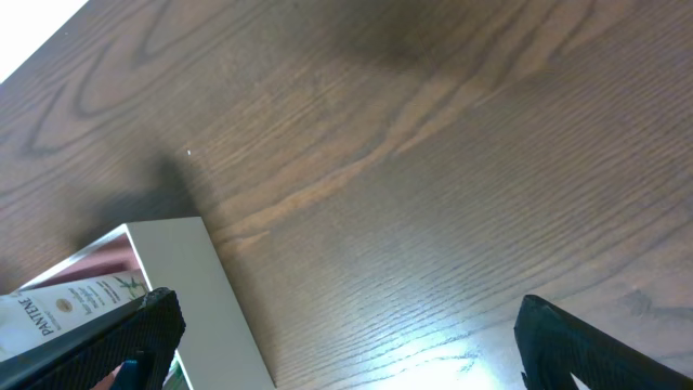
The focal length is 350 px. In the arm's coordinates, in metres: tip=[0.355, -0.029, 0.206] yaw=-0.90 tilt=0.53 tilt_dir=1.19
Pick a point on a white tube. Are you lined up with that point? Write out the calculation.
White tube: at (44, 312)
Where the gripper would land: (415, 241)
Offset right in the picture ≈ -0.232 m
Offset up in the picture ≈ -0.043 m
Picture right, in the arm's axes = (cos(yaw), sin(yaw)) = (cos(-0.90), sin(-0.90)) = (0.622, -0.783)
Picture up, in the arm's axes = (-sin(yaw), cos(yaw)) = (0.783, 0.622)
Move = offset right * picture right + offset up * picture up = -0.232 * (0.622, -0.783) + (-0.043) * (0.783, 0.622) = (-0.178, 0.155) m
Goal = tip + move = (0.355, -0.029) + (-0.178, 0.155) = (0.177, 0.126) m
Length of the move = sqrt((-0.178)^2 + 0.155^2) = 0.236 m
Lined up (within 0.02 m)? 0.236 >= 0.02, so no
